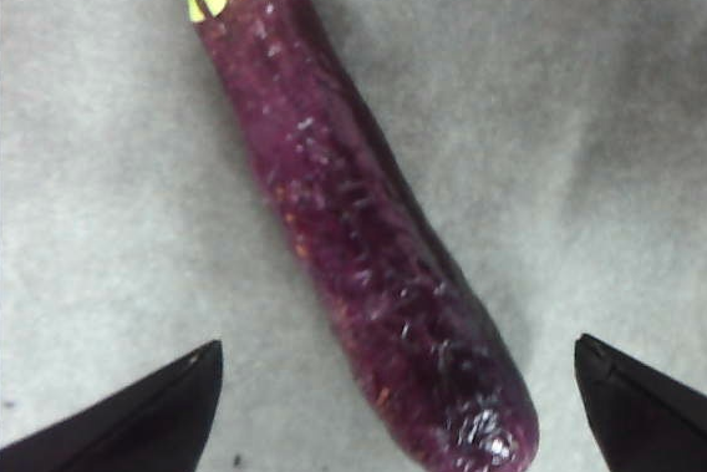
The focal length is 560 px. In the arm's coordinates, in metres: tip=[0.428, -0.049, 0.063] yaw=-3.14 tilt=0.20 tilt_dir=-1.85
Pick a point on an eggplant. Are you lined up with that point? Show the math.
Eggplant: pixel (367, 240)
Spot straight below the gripper: (398, 336)
Offset right in the picture ≈ -0.008 m
Offset up in the picture ≈ 0.025 m
Picture right, in the arm's axes = (cos(yaw), sin(yaw)) = (cos(-3.14), sin(-3.14)) = (-1.000, -0.002)
Picture up, in the arm's axes = (-sin(yaw), cos(yaw)) = (0.002, -1.000)
Move = offset right × picture right + offset up × picture up = -0.008 × (-1.000, -0.002) + 0.025 × (0.002, -1.000) = (0.008, -0.025) m
Target = tip + move = (0.428, -0.049) + (0.008, -0.025) = (0.436, -0.074) m
Distance to move = √(0.008² + (-0.025)²) = 0.026 m
Lined up (within 0.02 m)? 0.026 ≥ 0.02, so no
